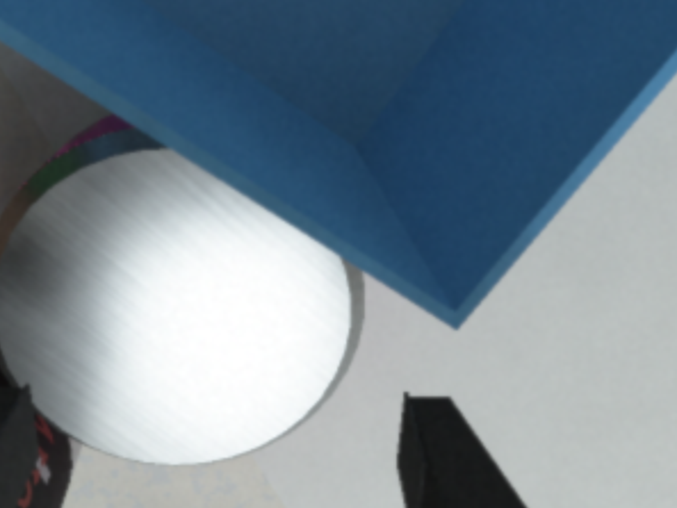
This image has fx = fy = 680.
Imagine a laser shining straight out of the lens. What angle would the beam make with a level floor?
Roughly 65°.
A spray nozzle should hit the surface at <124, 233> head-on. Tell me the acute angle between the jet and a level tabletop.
Roughly 90°.
